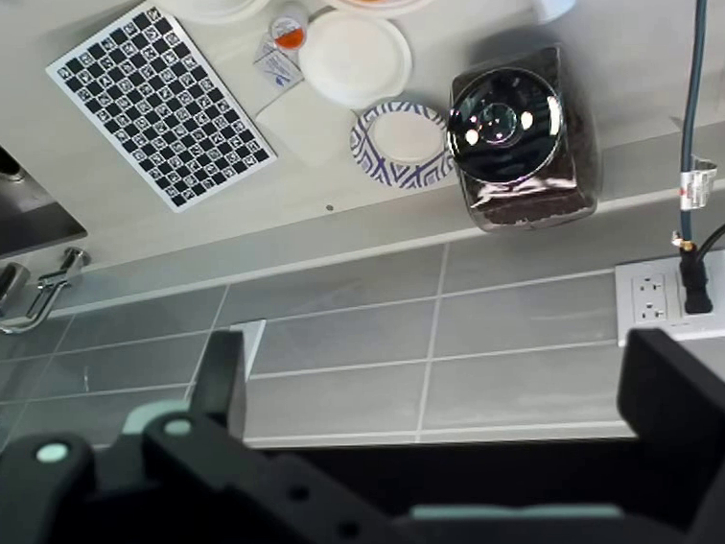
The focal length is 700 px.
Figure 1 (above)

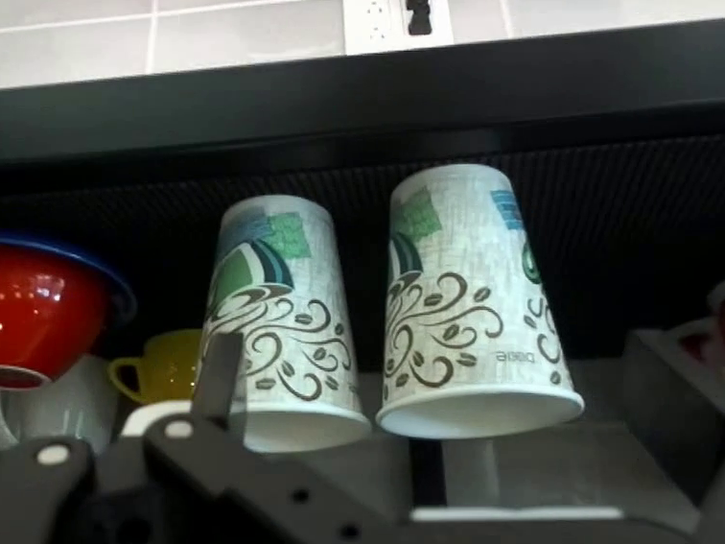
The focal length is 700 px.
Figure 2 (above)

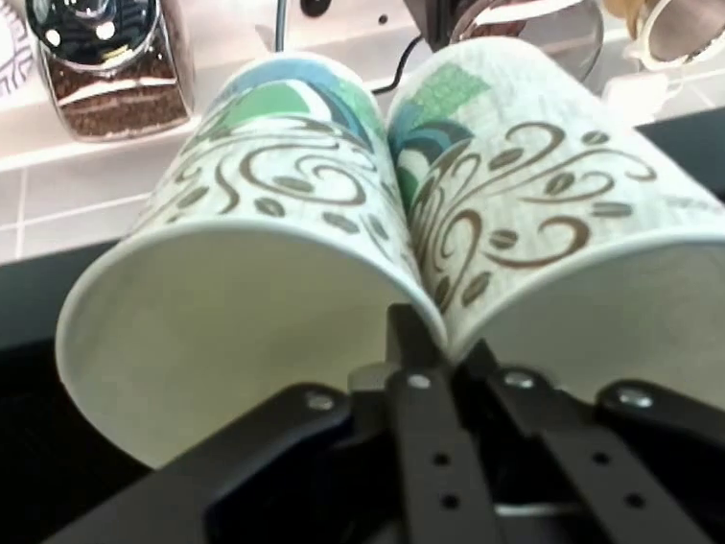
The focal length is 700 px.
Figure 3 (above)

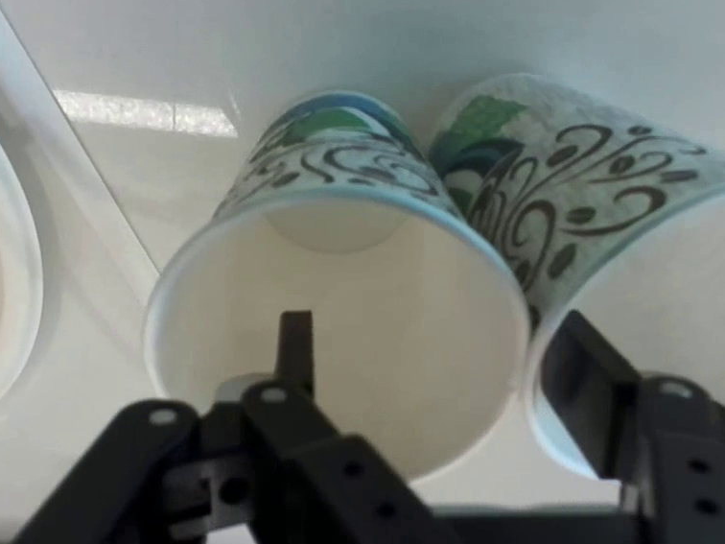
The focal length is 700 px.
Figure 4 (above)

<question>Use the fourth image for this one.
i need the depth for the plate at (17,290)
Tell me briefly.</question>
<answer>About 256 millimeters.</answer>
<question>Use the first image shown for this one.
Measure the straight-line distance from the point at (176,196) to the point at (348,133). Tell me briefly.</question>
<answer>It's about 289 millimeters.</answer>
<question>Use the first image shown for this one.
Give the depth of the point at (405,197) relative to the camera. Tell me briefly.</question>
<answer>1079 millimeters from the camera.</answer>
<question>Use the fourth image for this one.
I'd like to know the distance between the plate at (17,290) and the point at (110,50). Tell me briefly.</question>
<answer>The distance is about 97 millimeters.</answer>
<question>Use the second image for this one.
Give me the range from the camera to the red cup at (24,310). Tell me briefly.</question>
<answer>Maybe 355 millimeters.</answer>
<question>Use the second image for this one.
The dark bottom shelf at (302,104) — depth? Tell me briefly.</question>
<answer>Roughly 317 millimeters.</answer>
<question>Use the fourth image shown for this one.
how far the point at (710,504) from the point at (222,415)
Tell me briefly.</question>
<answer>Estimated: 76 millimeters.</answer>
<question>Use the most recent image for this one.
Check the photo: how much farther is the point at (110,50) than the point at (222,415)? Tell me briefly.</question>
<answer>Roughly 101 millimeters farther from the camera.</answer>
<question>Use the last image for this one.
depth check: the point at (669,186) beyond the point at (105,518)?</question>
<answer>yes</answer>
